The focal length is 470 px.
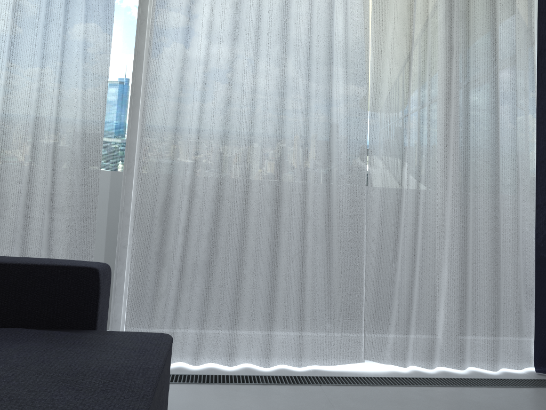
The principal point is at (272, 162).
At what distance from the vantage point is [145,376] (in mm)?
1125

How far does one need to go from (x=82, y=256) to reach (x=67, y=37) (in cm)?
104

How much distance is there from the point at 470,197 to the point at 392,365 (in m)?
0.93

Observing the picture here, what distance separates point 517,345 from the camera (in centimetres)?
234

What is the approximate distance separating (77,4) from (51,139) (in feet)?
2.24

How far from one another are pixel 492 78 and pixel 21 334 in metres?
2.36

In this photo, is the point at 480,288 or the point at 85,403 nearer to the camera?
the point at 85,403

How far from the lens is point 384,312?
2.27m

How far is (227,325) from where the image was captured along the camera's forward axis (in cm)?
218

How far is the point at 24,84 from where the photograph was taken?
227 cm

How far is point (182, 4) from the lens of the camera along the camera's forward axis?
7.81 ft

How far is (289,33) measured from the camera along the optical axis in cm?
235

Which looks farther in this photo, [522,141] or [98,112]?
[522,141]

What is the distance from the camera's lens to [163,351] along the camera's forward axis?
1.35 m

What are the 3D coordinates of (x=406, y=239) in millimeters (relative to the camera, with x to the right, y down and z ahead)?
(666, 383, 2358)

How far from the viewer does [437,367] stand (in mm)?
2299

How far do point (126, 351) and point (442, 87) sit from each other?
1.94m

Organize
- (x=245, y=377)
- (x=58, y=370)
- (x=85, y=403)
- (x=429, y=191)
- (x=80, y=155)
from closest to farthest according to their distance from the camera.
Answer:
1. (x=85, y=403)
2. (x=58, y=370)
3. (x=245, y=377)
4. (x=80, y=155)
5. (x=429, y=191)

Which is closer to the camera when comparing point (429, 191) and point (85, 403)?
point (85, 403)

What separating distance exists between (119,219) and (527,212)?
2.09 m

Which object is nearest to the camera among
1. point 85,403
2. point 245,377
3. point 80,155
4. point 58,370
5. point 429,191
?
point 85,403

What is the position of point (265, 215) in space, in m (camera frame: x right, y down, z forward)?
(-0.03, 0.25, 2.28)

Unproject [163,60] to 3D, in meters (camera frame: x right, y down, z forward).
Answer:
(-0.53, -0.50, 2.30)
